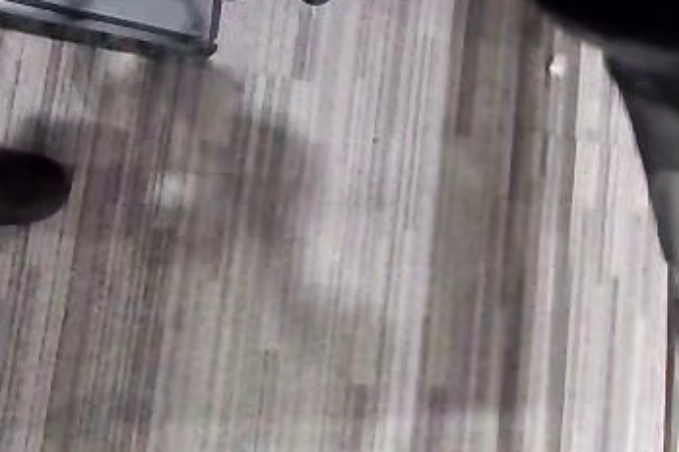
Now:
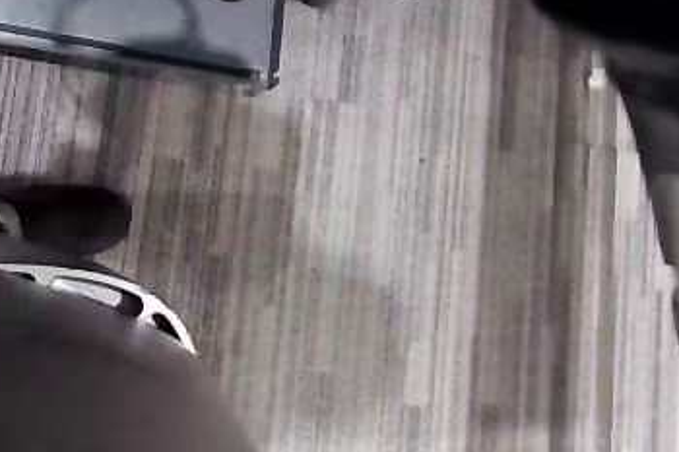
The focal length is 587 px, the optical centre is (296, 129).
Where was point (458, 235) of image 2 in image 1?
[412, 216]
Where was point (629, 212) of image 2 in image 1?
[587, 201]
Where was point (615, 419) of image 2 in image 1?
[567, 406]
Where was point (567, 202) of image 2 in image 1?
[524, 187]
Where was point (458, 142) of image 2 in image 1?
[414, 123]
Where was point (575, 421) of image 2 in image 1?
[525, 406]
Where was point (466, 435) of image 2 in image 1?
[413, 416]
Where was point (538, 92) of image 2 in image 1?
[498, 75]
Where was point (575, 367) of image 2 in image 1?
[527, 352]
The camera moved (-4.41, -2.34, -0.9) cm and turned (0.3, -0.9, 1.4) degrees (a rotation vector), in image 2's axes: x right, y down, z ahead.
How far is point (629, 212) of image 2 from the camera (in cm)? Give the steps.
In image 1: (587, 201)
Lens distortion: small
Corrected for the turn = (587, 201) rotated by (-0.3, 0.9, -1.4) degrees = (600, 197)
Shift in x = 600 - 629 = -29 px
Pixels from centre = 600 - 296 = 304 px
Depth = (focal length × move right - pixels from centre × move ahead) / shift = (587 × (-4.41) - 304 × (-0.9)) / (-29) = (-2588.67 - (-273.6)) / (-29) = -2315.07 / (-29) = 79.8 cm
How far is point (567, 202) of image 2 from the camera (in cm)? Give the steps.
In image 1: (524, 187)
Lens distortion: small
Corrected for the turn = (524, 187) rotated by (-0.3, 0.9, -1.4) degrees = (536, 185)
Shift in x = 536 - 567 = -31 px
Pixels from centre = 536 - 296 = 240 px
Depth = (focal length × move right - pixels from centre × move ahead) / shift = (587 × (-4.41) - 240 × (-0.9)) / (-31) = (-2588.67 - (-216)) / (-31) = -2372.67 / (-31) = 76.5 cm
